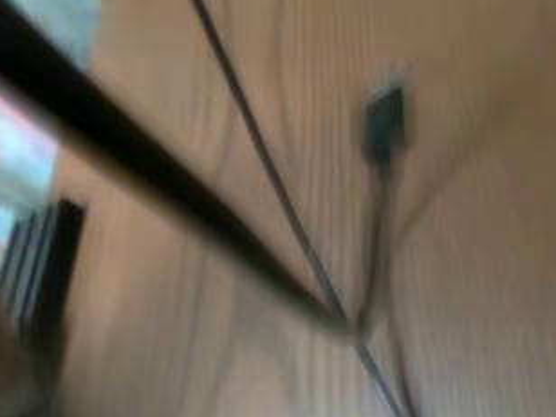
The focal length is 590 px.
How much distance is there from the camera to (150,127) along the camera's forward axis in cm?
48.2

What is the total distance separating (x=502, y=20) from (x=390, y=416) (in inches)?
8.46

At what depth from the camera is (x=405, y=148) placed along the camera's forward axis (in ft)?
1.006

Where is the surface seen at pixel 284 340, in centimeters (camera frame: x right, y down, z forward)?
(0.4, 6.5, 29.5)

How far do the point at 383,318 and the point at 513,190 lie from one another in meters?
0.082

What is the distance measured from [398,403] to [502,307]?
0.058m

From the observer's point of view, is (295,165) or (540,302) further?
(295,165)

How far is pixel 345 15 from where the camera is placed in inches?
15.67

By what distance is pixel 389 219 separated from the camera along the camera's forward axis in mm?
291

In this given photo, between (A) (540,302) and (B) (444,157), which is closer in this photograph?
(A) (540,302)

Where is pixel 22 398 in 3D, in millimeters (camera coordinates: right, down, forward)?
(-37, 27, 90)

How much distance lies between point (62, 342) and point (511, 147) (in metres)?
0.311

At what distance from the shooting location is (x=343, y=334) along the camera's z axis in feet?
0.902

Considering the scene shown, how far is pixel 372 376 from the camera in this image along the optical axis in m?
0.256

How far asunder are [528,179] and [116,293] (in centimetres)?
26.8

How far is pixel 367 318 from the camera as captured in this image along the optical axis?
271 mm

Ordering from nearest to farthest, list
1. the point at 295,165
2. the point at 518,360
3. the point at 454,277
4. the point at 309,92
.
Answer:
1. the point at 518,360
2. the point at 454,277
3. the point at 295,165
4. the point at 309,92

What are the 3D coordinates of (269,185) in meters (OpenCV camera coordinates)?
(-0.004, -0.015, 0.359)

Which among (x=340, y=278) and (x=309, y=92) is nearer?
(x=340, y=278)

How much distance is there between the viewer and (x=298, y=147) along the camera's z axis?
0.360 meters

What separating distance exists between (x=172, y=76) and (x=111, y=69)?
11.5 cm

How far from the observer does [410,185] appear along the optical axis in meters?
0.294

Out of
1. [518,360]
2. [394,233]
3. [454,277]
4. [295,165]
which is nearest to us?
[518,360]
